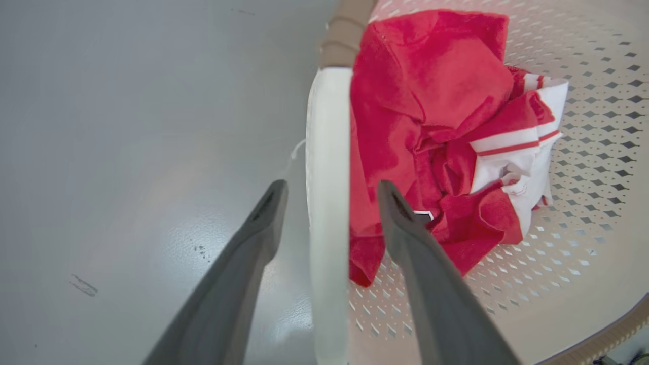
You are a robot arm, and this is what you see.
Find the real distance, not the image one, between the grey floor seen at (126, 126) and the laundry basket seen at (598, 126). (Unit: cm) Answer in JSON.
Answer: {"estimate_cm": 38.3}
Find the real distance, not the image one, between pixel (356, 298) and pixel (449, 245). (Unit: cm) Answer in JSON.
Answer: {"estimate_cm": 9.0}
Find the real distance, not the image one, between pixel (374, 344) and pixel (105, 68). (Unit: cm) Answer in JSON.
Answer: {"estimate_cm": 27.0}
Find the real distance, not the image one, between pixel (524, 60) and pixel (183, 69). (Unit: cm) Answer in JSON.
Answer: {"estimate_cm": 28.7}
